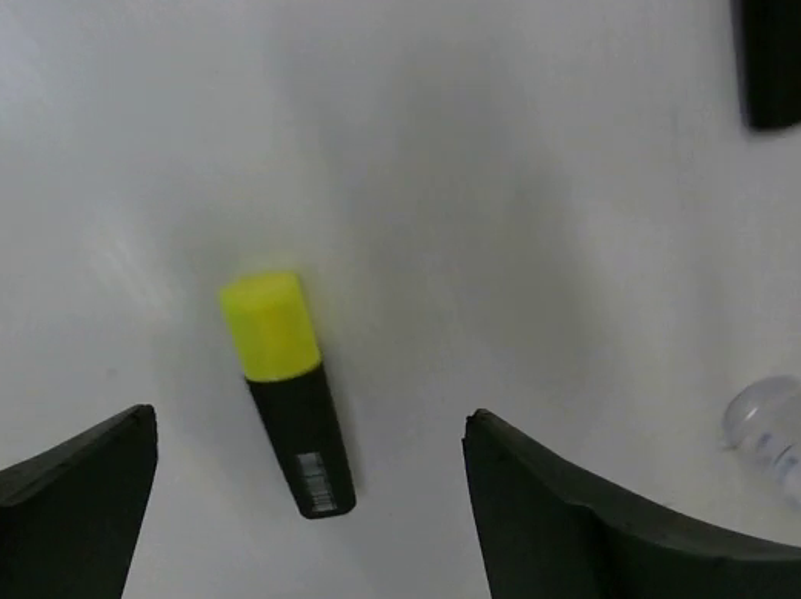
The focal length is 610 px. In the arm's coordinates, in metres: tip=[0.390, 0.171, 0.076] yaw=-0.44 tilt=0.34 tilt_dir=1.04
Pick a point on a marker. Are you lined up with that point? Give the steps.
Marker: at (265, 309)
Where the gripper would land: (309, 316)
Gap right in the image ≈ -0.013 m
Gap up in the image ≈ 0.005 m
Image right, in the arm's axes = (cos(yaw), sin(yaw)) = (cos(-0.44), sin(-0.44)) = (0.905, -0.426)
Image up, in the arm's axes = (-sin(yaw), cos(yaw)) = (0.426, 0.905)
Move = gap right × image right + gap up × image up = -0.013 × (0.905, -0.426) + 0.005 × (0.426, 0.905) = (-0.010, 0.010) m
New position = tip + move = (0.390, 0.171) + (-0.010, 0.010) = (0.380, 0.181) m
Length of the move = √((-0.010)² + 0.010²) = 0.014 m
Lined up (within 0.02 m)? 0.014 < 0.02, so yes
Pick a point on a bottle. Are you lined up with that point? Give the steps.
Bottle: at (767, 420)
Where the gripper would land: (309, 316)
Gap right in the image ≈ 0.160 m
Gap up in the image ≈ -0.039 m
Image right, in the arm's axes = (cos(yaw), sin(yaw)) = (cos(-0.44), sin(-0.44)) = (0.905, -0.426)
Image up, in the arm's axes = (-sin(yaw), cos(yaw)) = (0.426, 0.905)
Move = gap right × image right + gap up × image up = 0.160 × (0.905, -0.426) + (-0.039) × (0.426, 0.905) = (0.128, -0.103) m
New position = tip + move = (0.390, 0.171) + (0.128, -0.103) = (0.518, 0.068) m
Length of the move = √(0.128² + (-0.103)²) = 0.164 m
Lined up (within 0.02 m)? 0.164 ≥ 0.02, so no
